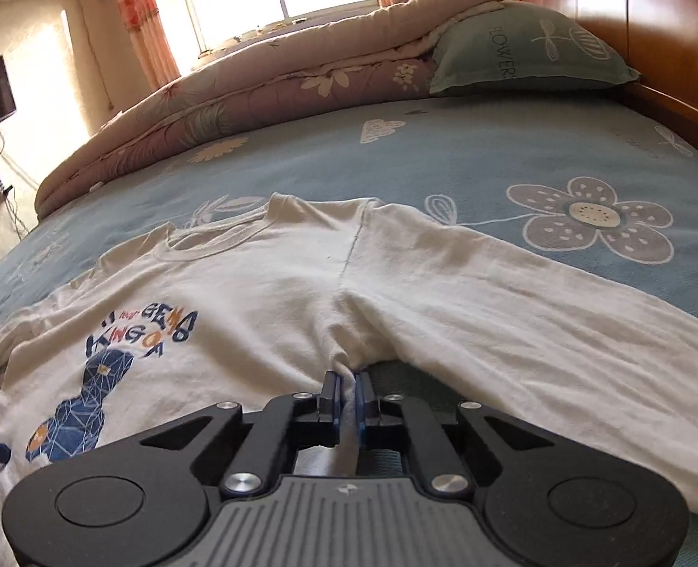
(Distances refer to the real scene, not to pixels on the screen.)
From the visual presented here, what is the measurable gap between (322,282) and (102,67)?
292.5 cm

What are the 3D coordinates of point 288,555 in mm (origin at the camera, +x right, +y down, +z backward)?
(-9, 38, -38)

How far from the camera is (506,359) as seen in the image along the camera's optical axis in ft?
0.473

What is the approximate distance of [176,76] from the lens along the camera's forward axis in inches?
77.48

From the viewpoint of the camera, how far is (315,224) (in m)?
0.307

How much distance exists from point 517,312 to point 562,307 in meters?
0.028

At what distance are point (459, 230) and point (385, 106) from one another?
523 mm

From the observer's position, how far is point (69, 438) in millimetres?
169

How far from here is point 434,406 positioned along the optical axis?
14.6 cm

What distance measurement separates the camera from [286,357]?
18.8 centimetres

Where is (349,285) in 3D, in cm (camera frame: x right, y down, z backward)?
(0.0, 0.1, -21.2)

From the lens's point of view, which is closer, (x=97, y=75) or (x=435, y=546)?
(x=435, y=546)

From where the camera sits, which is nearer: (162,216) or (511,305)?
(511,305)

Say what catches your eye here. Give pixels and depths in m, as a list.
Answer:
- blue flowered bedsheet (454, 165): 0.355 m
- pillow (524, 57): 0.493 m
- sleeve (548, 325): 0.161 m
- white long-sleeved shirt (275, 306): 0.221 m

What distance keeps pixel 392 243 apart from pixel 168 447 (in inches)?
8.21

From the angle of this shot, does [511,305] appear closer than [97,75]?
Yes

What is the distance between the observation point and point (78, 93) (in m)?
1.645

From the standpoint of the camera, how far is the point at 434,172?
1.144ft
